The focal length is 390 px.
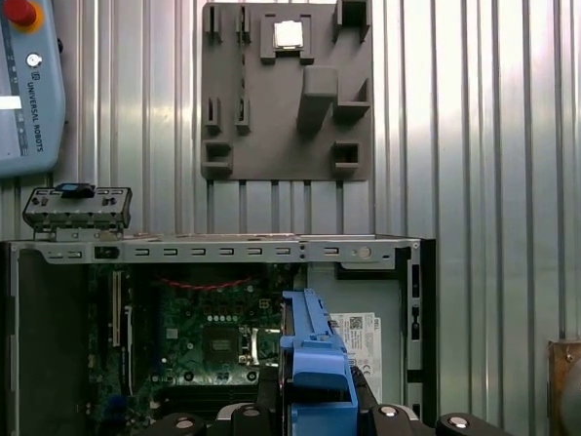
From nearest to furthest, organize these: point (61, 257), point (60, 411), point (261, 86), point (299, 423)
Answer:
point (299, 423)
point (61, 257)
point (60, 411)
point (261, 86)

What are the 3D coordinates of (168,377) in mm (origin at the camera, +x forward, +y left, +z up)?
(448, 144, -188)

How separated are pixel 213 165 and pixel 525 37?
42.4 cm

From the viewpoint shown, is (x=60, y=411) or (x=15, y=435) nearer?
(x=15, y=435)

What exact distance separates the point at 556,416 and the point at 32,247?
601 millimetres

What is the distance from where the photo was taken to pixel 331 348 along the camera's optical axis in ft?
0.433

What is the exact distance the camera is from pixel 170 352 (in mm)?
449

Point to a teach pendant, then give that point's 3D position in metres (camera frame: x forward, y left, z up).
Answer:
(16, 82), at (0.435, 0.313, 0.155)

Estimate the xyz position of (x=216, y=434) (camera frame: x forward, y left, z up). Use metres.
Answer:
(0.104, 0.020, -0.059)

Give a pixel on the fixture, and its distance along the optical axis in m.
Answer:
(259, 130), 0.467 m

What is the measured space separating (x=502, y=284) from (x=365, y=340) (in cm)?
26.0

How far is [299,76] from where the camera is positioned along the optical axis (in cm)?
46.9

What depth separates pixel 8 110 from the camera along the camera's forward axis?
0.437 meters

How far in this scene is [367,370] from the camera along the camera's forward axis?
31.2cm

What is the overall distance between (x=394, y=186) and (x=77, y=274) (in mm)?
386

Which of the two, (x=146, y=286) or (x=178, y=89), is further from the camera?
(x=178, y=89)

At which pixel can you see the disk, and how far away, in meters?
[313, 359], 0.121 meters

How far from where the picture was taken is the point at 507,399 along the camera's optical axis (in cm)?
47.5

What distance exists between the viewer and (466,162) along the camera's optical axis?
47.9 centimetres

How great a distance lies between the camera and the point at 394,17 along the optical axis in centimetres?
48.4
